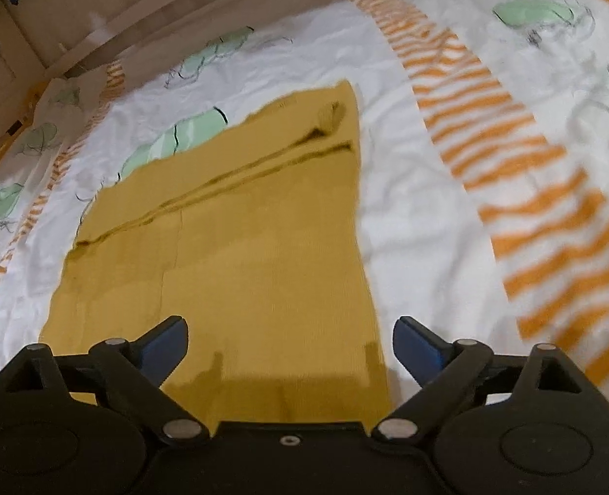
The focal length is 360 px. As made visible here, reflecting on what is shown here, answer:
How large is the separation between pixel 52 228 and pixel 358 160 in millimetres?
522

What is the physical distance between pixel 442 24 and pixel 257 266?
17.80 inches

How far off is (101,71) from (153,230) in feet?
3.34

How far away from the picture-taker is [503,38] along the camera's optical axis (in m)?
0.35

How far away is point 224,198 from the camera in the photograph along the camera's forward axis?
0.34m

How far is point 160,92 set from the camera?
750 mm

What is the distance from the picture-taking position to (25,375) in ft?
0.22

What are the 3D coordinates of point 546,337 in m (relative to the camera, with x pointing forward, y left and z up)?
(0.155, -0.125, -0.047)

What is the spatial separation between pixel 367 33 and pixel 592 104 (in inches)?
14.54

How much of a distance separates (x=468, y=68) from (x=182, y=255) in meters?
0.35

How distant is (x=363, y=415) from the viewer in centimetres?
17.0

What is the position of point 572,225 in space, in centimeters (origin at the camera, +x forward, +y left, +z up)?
(18.4, -16.7, 1.2)

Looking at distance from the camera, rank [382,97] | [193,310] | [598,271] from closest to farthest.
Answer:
[598,271] < [193,310] < [382,97]

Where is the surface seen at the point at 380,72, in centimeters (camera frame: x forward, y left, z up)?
(40.4, -9.4, 21.3)

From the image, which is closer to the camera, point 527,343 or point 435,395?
point 435,395

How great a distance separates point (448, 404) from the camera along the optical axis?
6.5cm

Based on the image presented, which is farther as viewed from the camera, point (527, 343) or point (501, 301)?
point (501, 301)

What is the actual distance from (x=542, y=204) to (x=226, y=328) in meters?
0.23

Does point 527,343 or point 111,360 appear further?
point 527,343

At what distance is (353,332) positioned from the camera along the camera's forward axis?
7.97 inches

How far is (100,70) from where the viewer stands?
1010 millimetres

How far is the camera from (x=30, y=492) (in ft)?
0.11

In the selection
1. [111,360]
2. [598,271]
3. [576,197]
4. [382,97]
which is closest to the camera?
[111,360]
